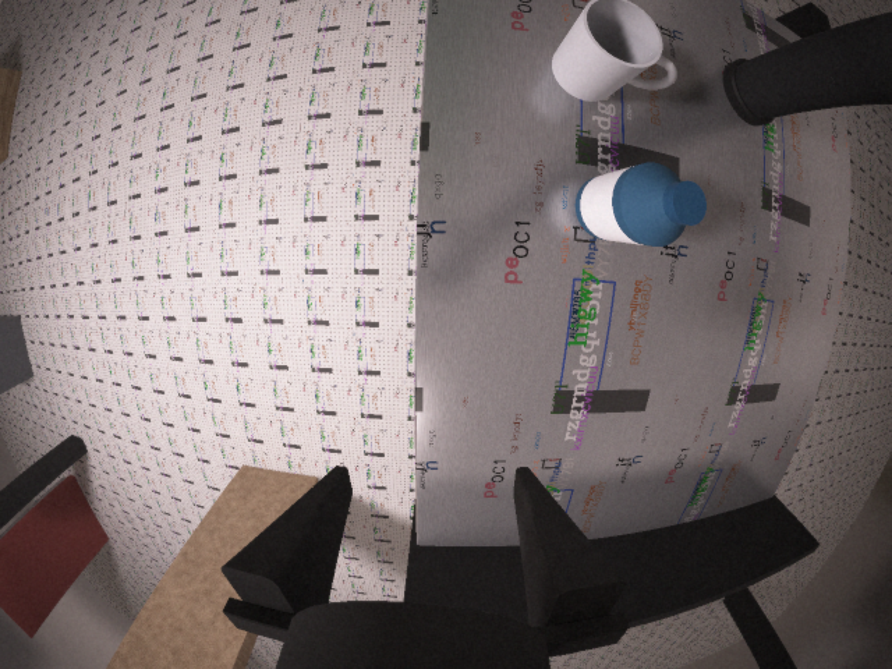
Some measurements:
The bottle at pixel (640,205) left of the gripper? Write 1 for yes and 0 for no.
0
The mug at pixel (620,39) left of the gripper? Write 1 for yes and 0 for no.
0
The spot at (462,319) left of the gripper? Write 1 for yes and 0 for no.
0
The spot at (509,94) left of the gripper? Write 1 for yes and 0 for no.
0
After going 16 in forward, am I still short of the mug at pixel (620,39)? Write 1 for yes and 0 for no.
0
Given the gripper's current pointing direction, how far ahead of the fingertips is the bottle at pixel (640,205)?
Around 13.3 cm forward.
